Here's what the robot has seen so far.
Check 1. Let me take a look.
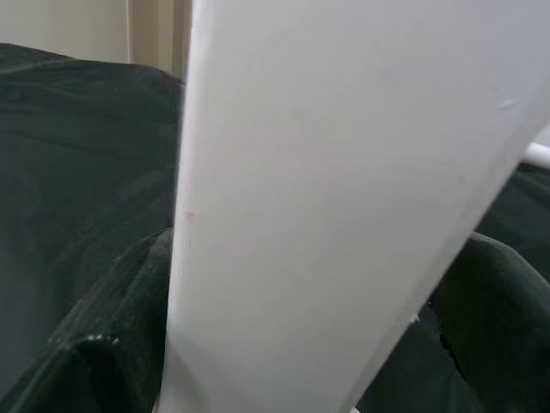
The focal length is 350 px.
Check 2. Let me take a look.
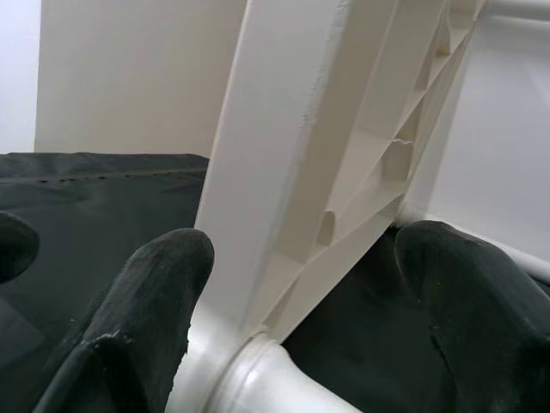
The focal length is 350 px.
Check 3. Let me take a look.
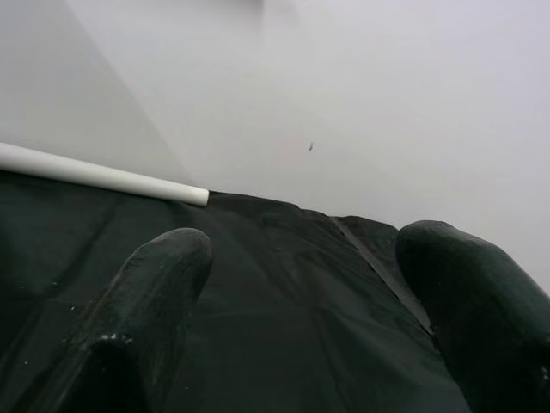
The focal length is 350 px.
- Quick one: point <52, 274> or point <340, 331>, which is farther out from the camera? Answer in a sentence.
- Of point <340, 331> and point <52, 274>, the one sitting further away is point <340, 331>.
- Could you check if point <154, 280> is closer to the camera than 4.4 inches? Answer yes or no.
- Yes.
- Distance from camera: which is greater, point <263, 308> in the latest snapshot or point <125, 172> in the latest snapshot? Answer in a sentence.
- Between point <125, 172> in the latest snapshot and point <263, 308> in the latest snapshot, the one that lies farther from the camera is point <125, 172> in the latest snapshot.
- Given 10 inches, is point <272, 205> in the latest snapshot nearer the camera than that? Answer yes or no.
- No.
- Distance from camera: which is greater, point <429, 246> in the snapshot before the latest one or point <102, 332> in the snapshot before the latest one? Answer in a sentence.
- For point <429, 246> in the snapshot before the latest one versus point <102, 332> in the snapshot before the latest one, the deeper object is point <429, 246> in the snapshot before the latest one.
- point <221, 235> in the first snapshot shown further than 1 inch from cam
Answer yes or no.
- Yes.
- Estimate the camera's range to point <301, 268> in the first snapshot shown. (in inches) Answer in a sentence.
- The camera is separated from point <301, 268> in the first snapshot shown by 2.2 inches.
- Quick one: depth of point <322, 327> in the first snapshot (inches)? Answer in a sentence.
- The camera's distance to point <322, 327> in the first snapshot comes out to 2.4 inches.
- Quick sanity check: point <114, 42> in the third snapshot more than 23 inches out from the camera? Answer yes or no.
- No.
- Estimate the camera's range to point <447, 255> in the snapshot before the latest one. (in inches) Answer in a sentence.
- Looking through the camera, point <447, 255> in the snapshot before the latest one is about 3.0 inches away.
